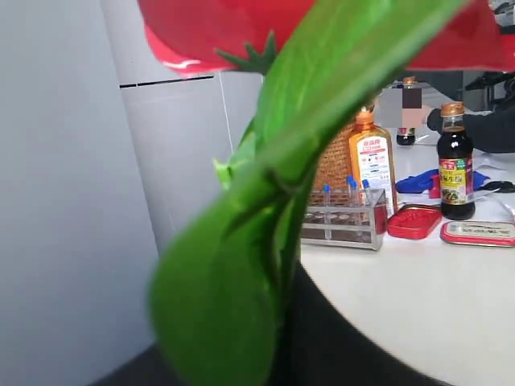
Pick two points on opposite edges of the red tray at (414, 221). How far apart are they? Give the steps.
Actual span ≈ 10.0 cm
Opposite edges: (388, 221), (439, 222)
Apparent span = √((439 − 388)² + (222 − 221)²) = 51 px
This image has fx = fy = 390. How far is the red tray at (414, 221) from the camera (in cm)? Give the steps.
Depth = focal length × actual span ÷ apparent span = 390 × 10.0 ÷ 51 = 76.5 cm
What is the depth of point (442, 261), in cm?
68.4
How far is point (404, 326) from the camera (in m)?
0.54
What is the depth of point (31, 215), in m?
0.76
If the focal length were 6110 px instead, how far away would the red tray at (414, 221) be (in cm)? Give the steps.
Depth = focal length × actual span ÷ apparent span = 6110 × 10.0 ÷ 51 = 1198.0 cm
